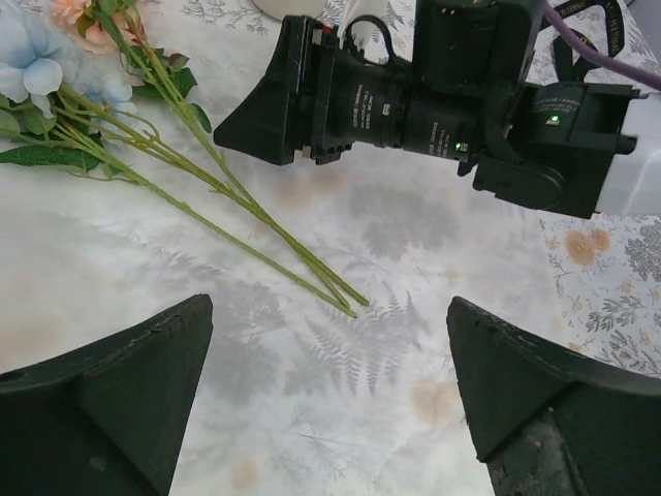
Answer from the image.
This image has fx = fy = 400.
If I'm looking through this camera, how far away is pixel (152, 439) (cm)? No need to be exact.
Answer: 10 cm
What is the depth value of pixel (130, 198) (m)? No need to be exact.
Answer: 0.35 m
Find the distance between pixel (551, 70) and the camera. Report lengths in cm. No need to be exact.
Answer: 61 cm
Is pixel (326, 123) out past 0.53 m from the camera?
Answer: no
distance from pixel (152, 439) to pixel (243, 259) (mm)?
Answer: 271 mm
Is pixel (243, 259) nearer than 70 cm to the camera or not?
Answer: yes
